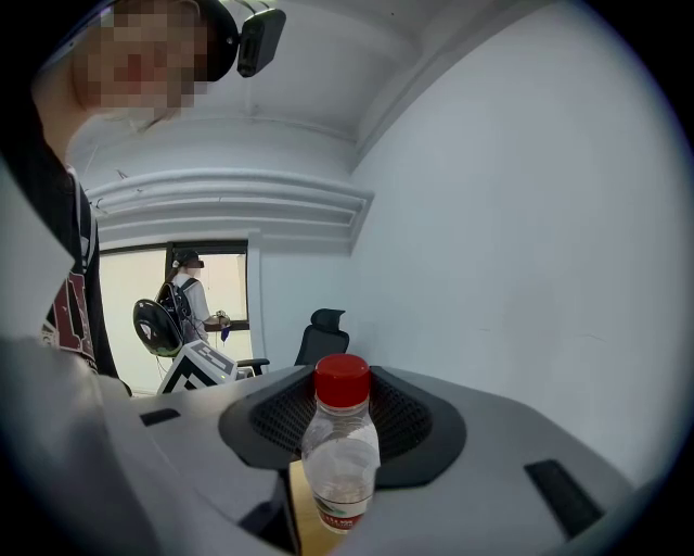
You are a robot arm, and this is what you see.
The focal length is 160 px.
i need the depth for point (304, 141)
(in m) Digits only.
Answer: 1.420
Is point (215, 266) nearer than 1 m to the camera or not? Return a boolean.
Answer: False
